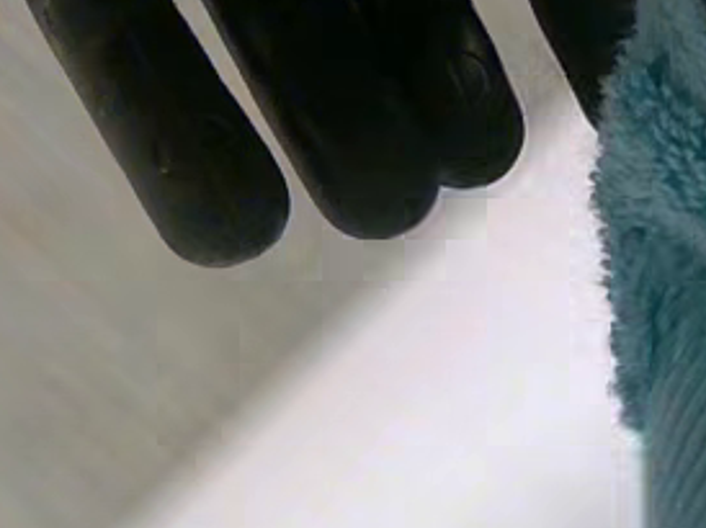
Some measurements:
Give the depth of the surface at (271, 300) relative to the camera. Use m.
0.609 m.
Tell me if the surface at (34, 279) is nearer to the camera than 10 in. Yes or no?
No.
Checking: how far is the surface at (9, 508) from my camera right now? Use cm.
58.9 cm.
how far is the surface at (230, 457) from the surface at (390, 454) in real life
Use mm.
158 mm.
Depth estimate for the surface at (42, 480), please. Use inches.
23.3 in.
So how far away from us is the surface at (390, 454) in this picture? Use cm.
46.3 cm.
